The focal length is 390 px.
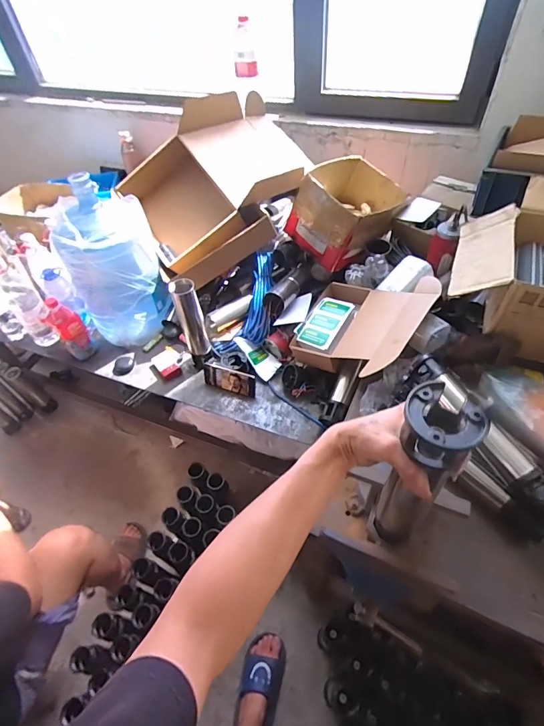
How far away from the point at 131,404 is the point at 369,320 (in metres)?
1.269

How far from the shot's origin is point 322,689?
116.0 cm

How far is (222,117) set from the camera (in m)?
1.351

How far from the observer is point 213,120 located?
1332 millimetres

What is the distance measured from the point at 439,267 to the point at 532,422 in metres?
0.546

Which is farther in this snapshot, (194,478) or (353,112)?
(353,112)

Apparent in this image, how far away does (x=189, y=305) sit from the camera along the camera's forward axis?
41.07 inches

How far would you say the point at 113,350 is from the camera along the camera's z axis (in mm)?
1238

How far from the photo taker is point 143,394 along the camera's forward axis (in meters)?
1.856

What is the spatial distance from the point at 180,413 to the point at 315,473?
3.907 feet

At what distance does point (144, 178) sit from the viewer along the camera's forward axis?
4.442 ft

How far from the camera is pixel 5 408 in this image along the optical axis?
5.619ft

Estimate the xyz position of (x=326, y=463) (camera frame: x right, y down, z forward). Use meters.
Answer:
(0.062, 0.115, 0.441)

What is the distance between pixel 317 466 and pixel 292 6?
1.670 meters

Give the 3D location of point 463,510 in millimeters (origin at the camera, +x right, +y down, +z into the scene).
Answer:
(293, 225, 591)

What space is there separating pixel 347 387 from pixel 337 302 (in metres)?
0.259

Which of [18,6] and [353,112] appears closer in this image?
[353,112]

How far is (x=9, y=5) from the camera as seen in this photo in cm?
181.1

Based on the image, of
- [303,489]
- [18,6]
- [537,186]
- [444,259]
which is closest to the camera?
[303,489]

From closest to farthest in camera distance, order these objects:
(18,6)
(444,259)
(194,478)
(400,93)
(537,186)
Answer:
(537,186) → (444,259) → (194,478) → (400,93) → (18,6)

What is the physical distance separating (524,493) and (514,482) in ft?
0.075

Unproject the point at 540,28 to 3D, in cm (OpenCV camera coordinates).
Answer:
(75.3, -93.9, 108.5)
